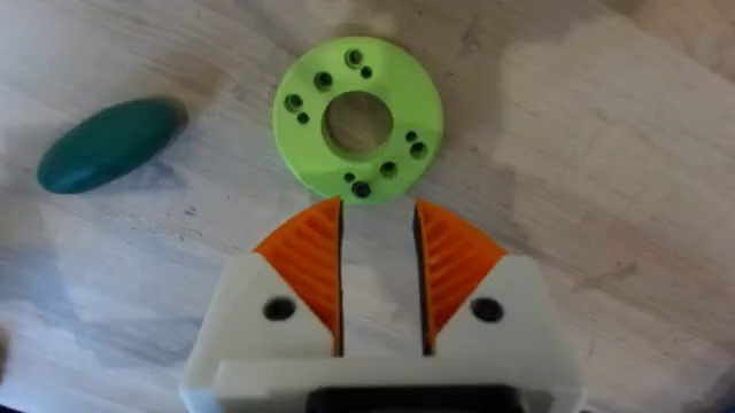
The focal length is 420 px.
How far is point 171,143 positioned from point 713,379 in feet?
1.33

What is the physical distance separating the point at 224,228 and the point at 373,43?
0.479ft

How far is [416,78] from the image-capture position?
20.8 centimetres

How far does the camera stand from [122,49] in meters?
0.22

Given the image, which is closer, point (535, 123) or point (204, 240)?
point (535, 123)

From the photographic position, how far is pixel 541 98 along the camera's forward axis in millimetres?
228

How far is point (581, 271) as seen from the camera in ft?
0.89

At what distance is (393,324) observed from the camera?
0.29 meters

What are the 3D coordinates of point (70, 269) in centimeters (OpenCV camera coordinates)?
(-20.1, 4.6, 27.9)

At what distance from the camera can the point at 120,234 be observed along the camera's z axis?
267 mm

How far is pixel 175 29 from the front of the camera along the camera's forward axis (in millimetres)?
218

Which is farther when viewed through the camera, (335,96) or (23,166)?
(23,166)

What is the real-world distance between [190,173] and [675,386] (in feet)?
1.22

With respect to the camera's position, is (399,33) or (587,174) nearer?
(399,33)

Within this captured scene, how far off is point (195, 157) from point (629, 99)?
0.24 meters

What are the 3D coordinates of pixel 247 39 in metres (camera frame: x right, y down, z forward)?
(-0.065, -0.084, 0.219)

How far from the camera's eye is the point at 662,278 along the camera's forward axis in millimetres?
272

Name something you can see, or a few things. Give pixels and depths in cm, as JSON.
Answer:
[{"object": "dark green vegetable", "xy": [111, 145], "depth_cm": 21.6}, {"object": "lime-green disc", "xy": [357, 118], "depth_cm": 23.2}]
